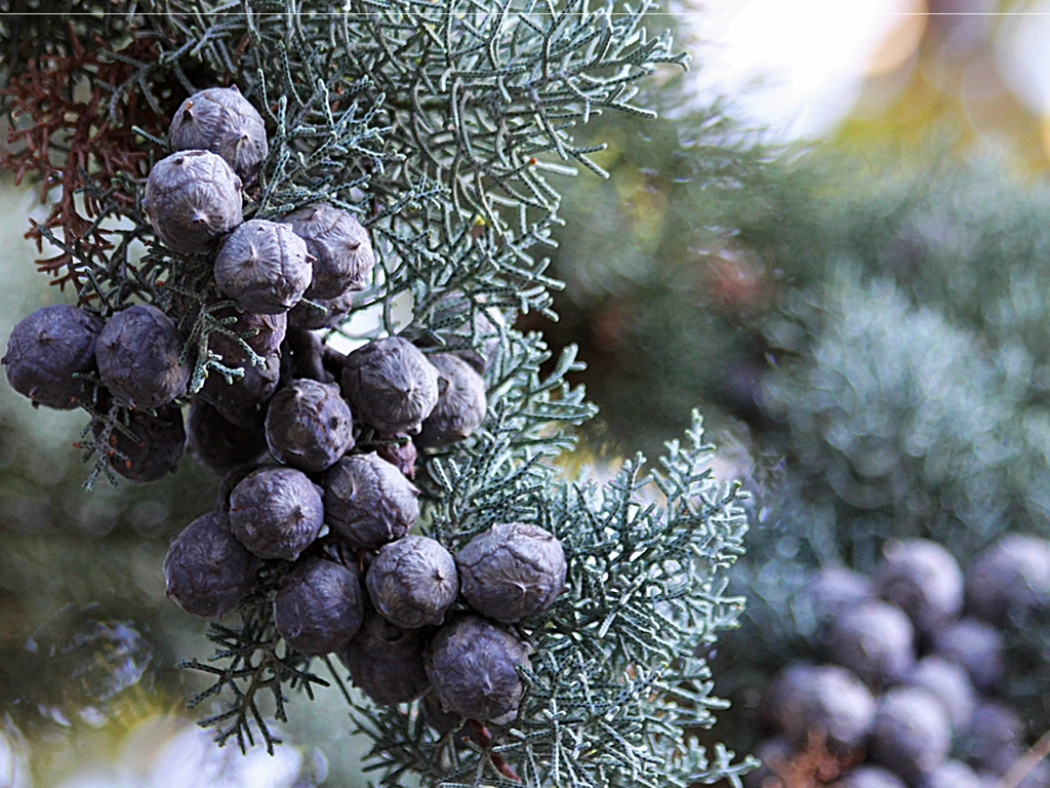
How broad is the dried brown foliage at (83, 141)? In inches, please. I'd put it at 1.3in.
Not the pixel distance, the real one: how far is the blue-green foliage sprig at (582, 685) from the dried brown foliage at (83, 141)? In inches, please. Straight line: 6.6in.
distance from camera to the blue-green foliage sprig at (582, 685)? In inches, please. Close to 12.9in.
